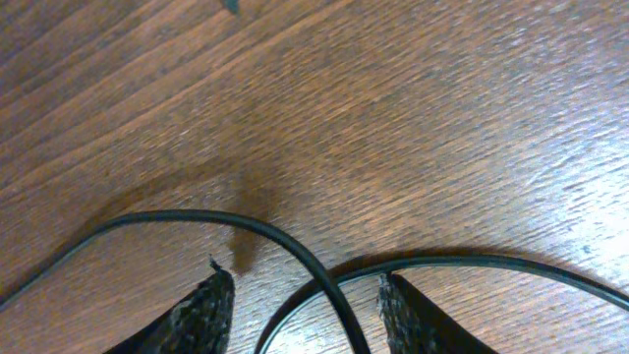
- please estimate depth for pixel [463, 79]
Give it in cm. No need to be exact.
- approximately 8 cm
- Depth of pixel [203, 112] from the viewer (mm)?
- approximately 89 mm
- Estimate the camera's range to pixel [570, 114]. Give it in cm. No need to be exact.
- approximately 8 cm
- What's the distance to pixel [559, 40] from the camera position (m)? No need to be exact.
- approximately 0.07 m
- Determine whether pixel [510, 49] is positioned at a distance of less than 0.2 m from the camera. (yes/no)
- yes
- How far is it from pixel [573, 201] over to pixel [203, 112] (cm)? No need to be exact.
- approximately 10 cm
